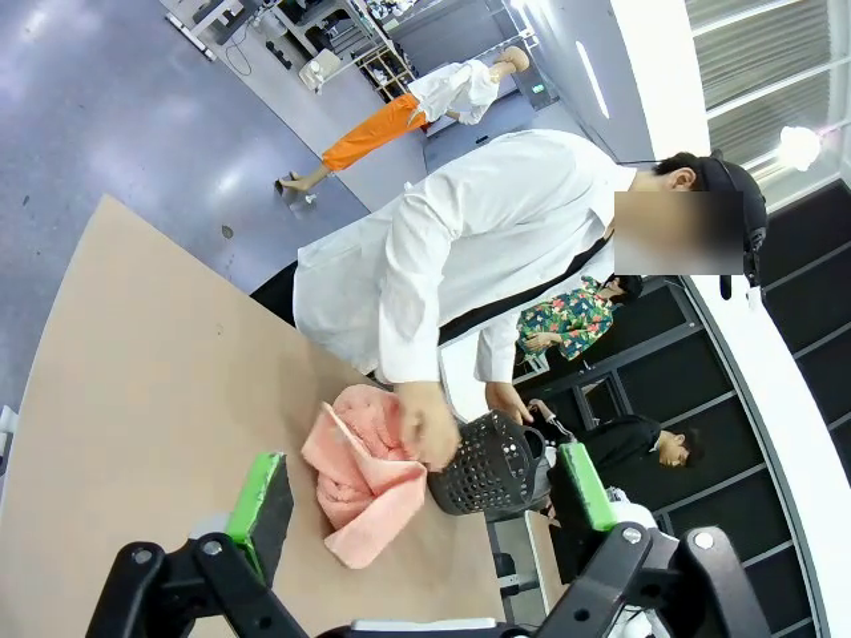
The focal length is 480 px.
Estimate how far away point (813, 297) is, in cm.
378.2
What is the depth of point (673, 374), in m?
4.686
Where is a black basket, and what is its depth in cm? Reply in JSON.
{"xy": [488, 477], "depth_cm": 100.6}
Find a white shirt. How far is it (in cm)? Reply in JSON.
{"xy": [495, 225], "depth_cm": 81.1}
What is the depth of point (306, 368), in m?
0.850
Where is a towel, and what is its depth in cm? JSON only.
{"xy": [370, 485], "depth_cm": 74.2}
